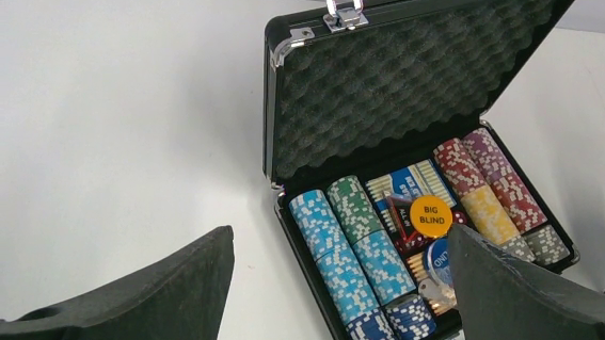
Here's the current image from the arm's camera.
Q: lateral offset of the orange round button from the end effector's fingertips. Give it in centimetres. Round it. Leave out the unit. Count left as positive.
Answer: -10
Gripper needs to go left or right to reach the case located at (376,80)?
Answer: right
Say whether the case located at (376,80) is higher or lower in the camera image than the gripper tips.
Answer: higher
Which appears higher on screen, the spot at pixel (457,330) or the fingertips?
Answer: the fingertips
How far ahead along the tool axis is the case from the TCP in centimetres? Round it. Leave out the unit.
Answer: 23
